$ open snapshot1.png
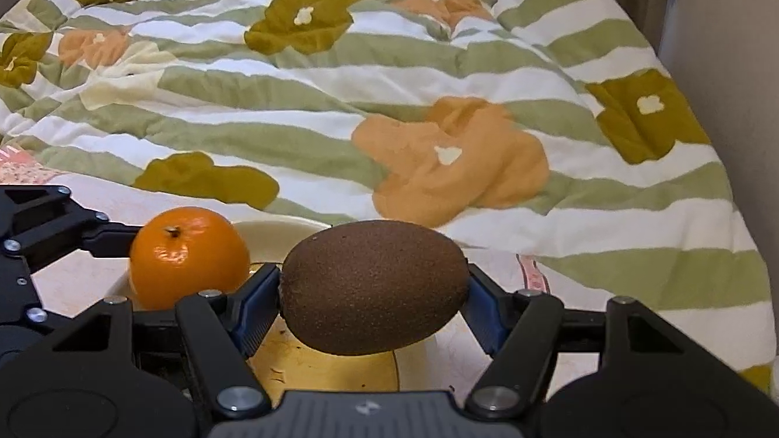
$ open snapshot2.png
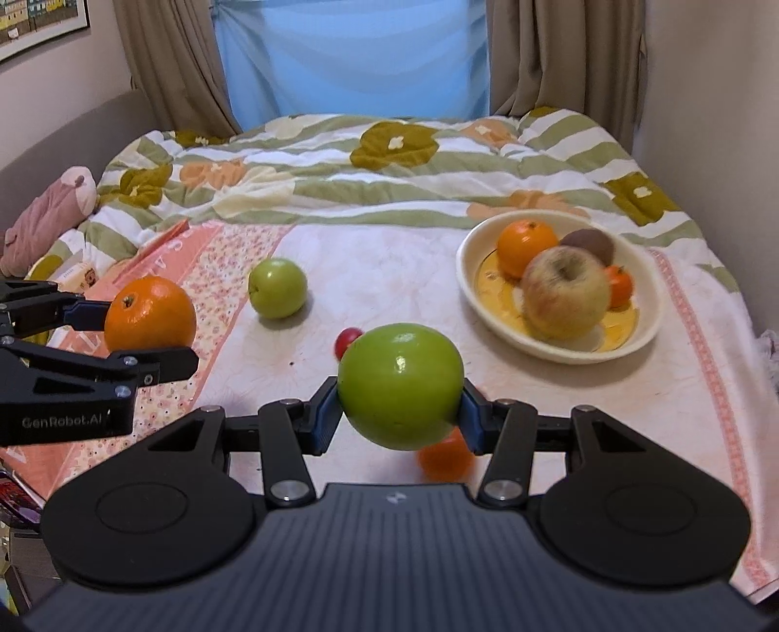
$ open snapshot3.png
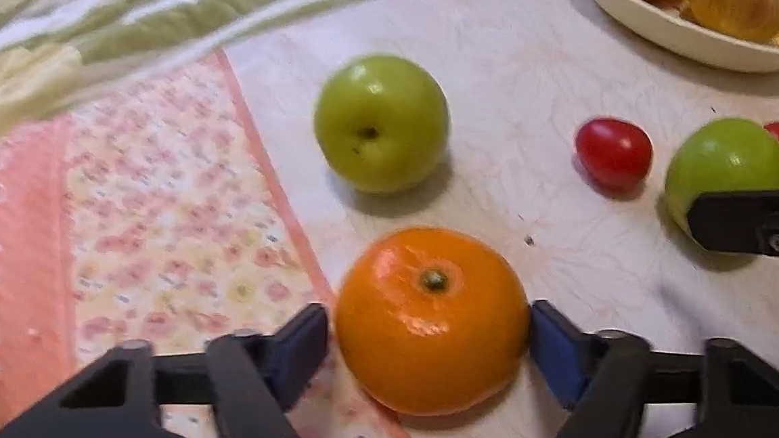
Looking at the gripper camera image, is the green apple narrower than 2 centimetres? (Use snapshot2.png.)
No.
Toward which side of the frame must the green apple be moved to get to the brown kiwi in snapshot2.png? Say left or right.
right
